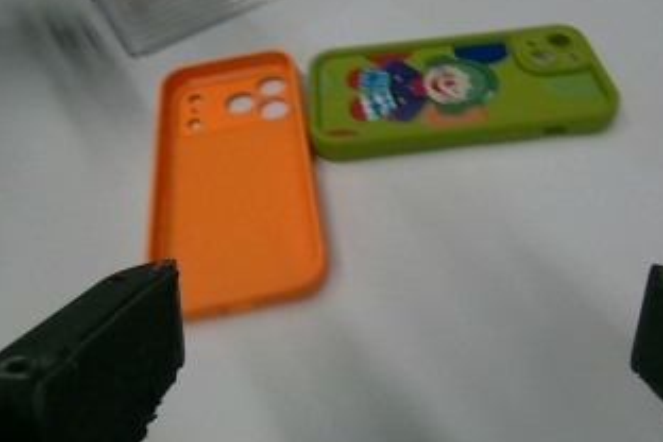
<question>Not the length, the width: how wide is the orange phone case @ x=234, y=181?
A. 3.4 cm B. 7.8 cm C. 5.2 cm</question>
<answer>B</answer>
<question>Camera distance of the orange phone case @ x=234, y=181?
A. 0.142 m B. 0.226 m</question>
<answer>B</answer>
